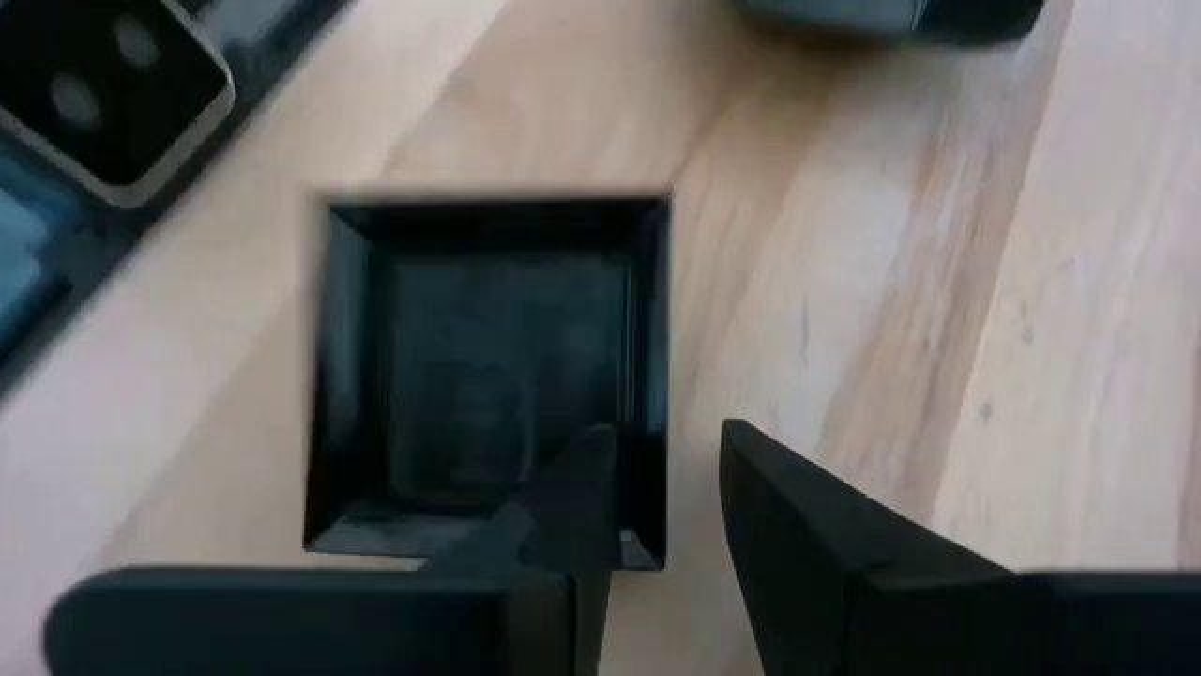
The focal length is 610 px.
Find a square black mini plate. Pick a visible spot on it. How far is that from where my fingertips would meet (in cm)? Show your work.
Where the fingertips would meet: pixel (661, 446), depth ≈ 10.9 cm
Square black mini plate: pixel (494, 301), depth ≈ 12.6 cm
Ahead = object depth - fingertip depth = 12.6 - 10.9 = 1.7 cm
Right of the fingertips ≈ -3.3 cm
Down from the fingertips ≈ -2.7 cm
Straight-line distance = √(ahead² + right² + down²) = √(1.7² + (-3.3)² + (-2.7)²) = 4.6 cm
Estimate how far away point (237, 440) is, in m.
0.12
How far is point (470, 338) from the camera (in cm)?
12.4
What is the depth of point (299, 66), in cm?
16.7
